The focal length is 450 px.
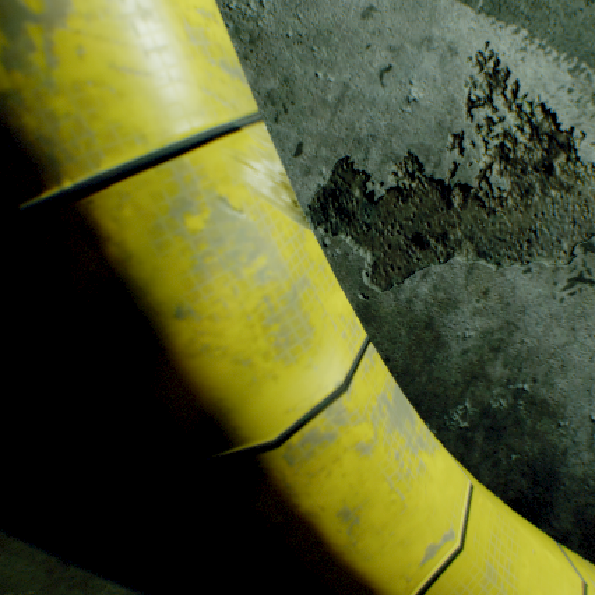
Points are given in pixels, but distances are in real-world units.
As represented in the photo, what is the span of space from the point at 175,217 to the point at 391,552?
727 millimetres

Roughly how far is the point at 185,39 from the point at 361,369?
58 centimetres

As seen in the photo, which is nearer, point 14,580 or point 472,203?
point 14,580

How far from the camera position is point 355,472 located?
799mm

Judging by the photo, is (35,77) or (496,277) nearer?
(35,77)

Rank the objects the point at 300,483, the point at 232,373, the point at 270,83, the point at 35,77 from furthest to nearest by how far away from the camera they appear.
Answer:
the point at 270,83 → the point at 300,483 → the point at 232,373 → the point at 35,77

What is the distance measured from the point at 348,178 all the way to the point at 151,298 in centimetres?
93

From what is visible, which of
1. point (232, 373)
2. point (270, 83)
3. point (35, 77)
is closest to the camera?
point (35, 77)

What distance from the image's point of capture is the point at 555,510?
4.58 feet

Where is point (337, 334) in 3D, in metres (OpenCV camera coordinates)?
(0.08, 0.07, 0.80)

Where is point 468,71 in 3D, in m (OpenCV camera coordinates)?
(0.56, -0.73, 1.43)

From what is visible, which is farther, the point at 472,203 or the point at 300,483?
the point at 472,203

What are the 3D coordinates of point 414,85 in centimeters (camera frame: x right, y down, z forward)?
(38, -68, 142)

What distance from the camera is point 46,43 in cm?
55

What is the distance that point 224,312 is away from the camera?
2.25 feet

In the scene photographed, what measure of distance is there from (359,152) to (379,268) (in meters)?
0.37

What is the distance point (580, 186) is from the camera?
4.65 feet

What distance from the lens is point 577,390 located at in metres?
1.40

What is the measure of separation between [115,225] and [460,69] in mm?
1282

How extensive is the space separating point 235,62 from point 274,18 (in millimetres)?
810

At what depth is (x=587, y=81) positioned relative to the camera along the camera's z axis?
1.42 meters

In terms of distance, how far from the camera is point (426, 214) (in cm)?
144

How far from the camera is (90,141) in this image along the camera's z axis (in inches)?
23.0
